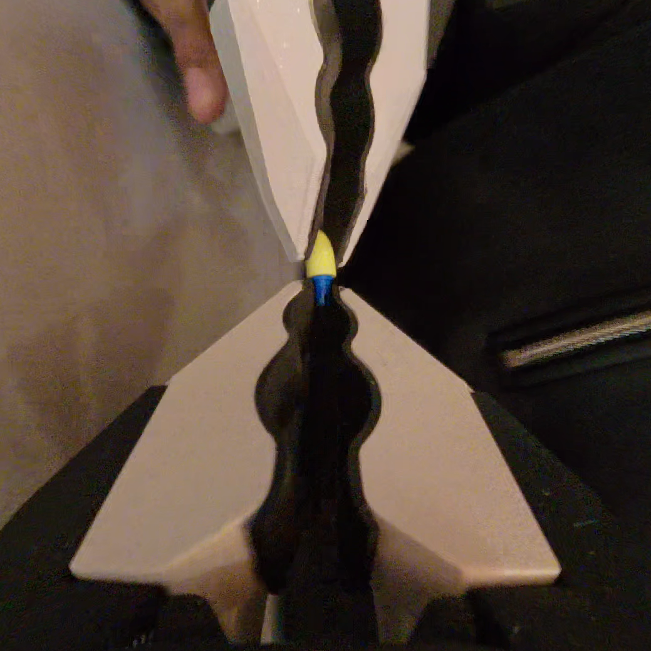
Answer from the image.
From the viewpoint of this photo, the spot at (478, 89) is 30.2 centimetres away.
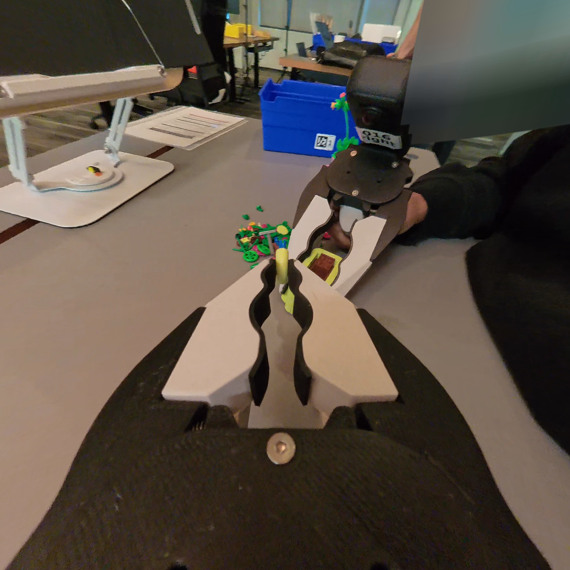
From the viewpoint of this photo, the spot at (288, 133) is 51.1 centimetres away.
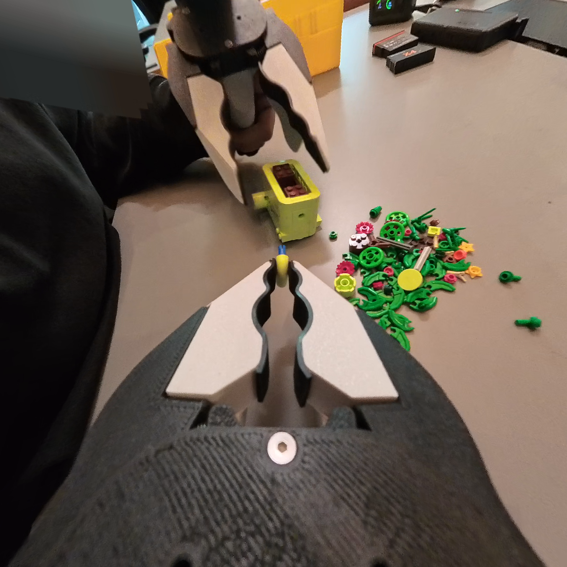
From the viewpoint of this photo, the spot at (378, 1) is 43.0 centimetres away.
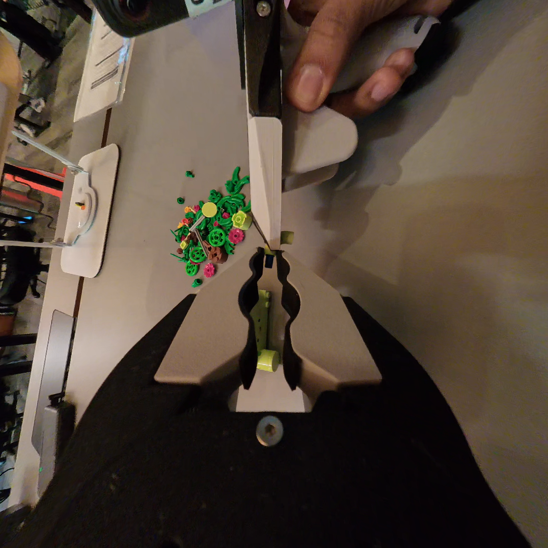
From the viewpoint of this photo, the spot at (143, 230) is 31.5 centimetres away.
